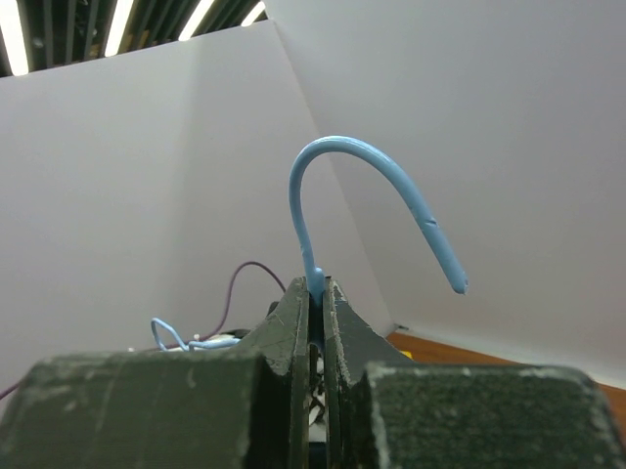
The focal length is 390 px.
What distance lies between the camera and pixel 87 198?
0.741 meters

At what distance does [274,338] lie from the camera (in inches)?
3.43

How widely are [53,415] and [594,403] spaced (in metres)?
0.045

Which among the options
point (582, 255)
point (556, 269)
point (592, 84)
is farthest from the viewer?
point (556, 269)

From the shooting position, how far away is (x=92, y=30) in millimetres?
2992

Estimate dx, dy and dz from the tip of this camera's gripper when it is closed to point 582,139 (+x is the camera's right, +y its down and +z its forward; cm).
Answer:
(40.3, -17.3, 43.4)

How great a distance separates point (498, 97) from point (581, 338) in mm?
488

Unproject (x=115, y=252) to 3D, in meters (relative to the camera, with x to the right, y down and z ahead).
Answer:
(-0.411, 0.024, 0.767)

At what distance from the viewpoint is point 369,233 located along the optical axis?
1.077 metres

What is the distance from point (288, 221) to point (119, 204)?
387mm

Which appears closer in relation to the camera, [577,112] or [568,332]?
[577,112]

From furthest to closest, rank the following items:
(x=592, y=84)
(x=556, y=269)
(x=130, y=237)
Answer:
(x=130, y=237), (x=556, y=269), (x=592, y=84)

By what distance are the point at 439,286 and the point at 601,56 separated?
0.585 m

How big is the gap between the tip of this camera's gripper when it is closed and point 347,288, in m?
0.961

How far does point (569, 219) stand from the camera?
0.652 m

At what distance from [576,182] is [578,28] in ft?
0.743

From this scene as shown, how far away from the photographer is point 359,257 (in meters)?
1.122

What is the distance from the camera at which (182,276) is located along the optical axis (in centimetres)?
83.9

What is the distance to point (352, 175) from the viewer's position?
1.014m

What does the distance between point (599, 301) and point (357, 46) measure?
0.684 m

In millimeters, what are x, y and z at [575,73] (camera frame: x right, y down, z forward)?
(371, -243, 553)

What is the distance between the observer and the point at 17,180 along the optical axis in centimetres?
68.2

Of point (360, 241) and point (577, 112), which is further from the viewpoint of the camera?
point (360, 241)

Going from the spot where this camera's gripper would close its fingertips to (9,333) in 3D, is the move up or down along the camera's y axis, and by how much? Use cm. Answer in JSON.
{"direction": "down", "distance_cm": 14.7}

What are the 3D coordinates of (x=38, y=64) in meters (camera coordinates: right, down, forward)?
(-2.352, -1.464, 3.167)

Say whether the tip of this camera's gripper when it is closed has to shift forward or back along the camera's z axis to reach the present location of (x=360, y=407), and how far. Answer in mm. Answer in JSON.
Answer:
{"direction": "back", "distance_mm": 112}
